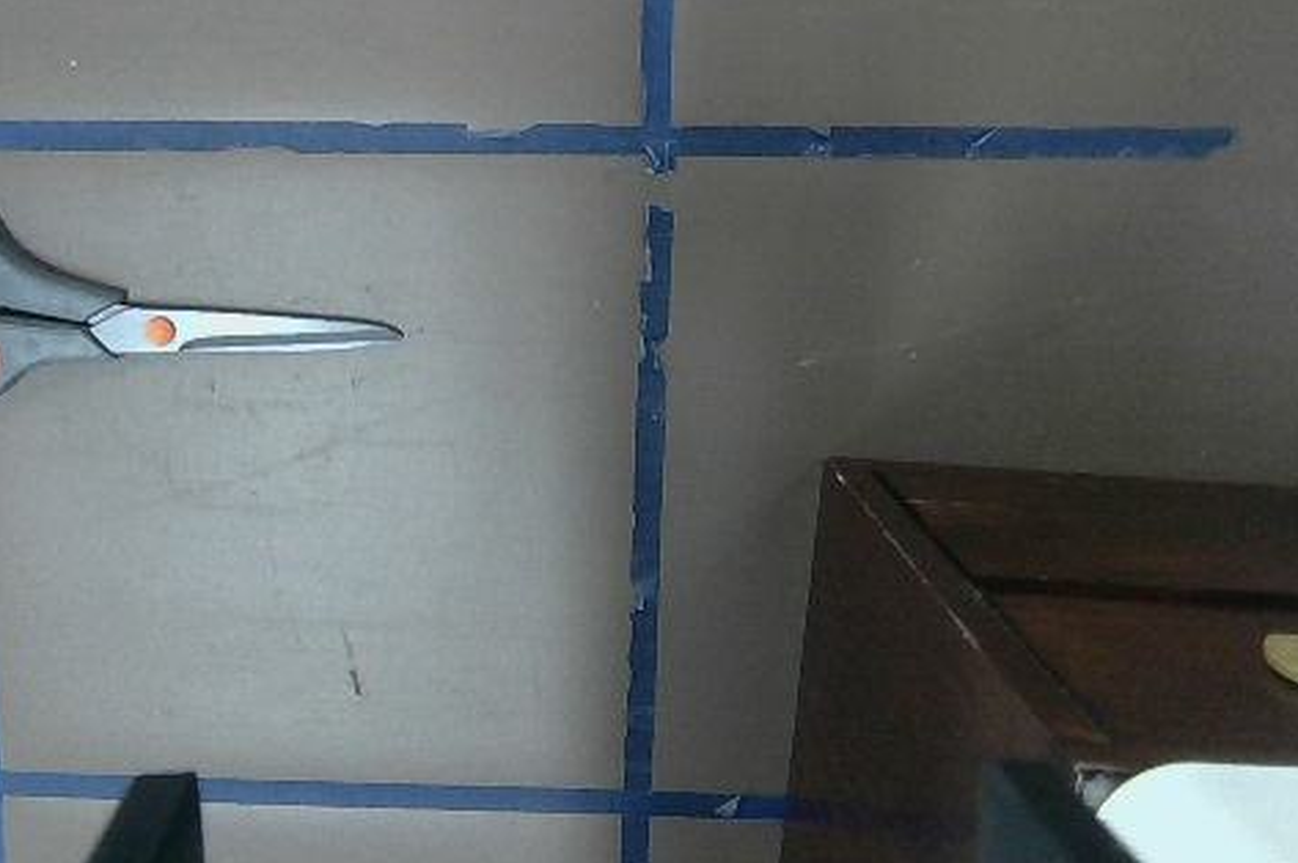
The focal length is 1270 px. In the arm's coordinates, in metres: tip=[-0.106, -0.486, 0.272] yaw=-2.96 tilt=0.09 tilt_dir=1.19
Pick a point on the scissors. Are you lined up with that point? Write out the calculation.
Scissors: at (20, 311)
Spot straight below the gripper: (560, 365)
Gap right in the image ≈ -0.186 m
Gap up in the image ≈ 0.018 m
Image right, in the arm's axes = (cos(yaw), sin(yaw)) = (cos(-2.96), sin(-2.96)) = (-0.984, -0.181)
Image up, in the arm's axes = (-sin(yaw), cos(yaw)) = (0.181, -0.984)
Move = gap right · image right + gap up · image up = -0.186 · (-0.984, -0.181) + 0.018 · (0.181, -0.984) = (0.186, 0.016) m
Goal = tip + move = (-0.106, -0.486) + (0.186, 0.016) = (0.080, -0.470) m
Length of the move = √(0.186² + 0.016²) = 0.187 m
Lined up (within 0.02 m)? 0.187 ≥ 0.02, so no
